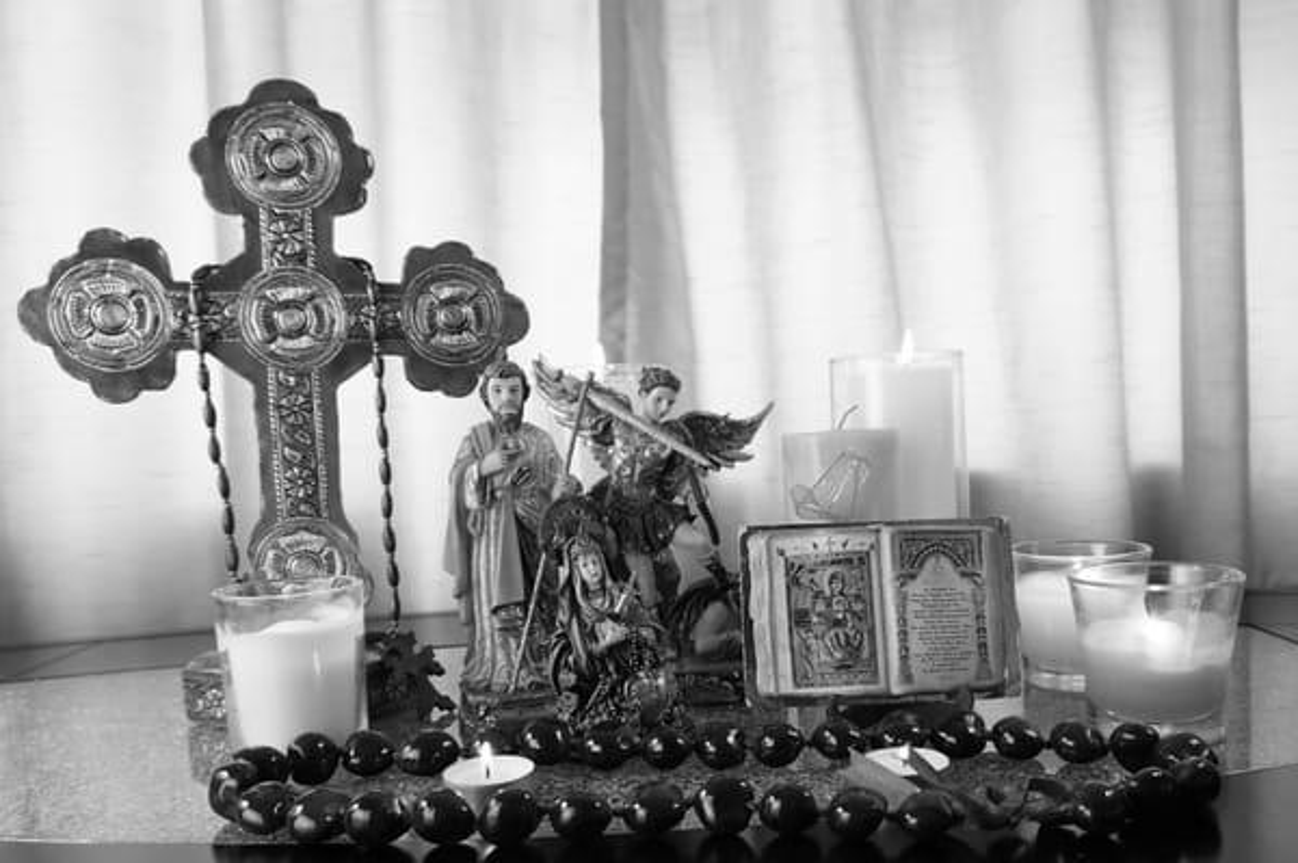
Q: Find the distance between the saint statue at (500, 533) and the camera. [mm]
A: 856 mm
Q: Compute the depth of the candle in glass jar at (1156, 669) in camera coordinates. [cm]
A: 77.1 cm
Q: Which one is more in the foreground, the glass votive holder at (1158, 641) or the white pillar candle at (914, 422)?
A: the glass votive holder
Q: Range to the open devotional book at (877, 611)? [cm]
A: 81.3 cm
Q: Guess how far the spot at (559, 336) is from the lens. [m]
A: 1.178 m
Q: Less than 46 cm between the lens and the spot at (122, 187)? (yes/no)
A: no
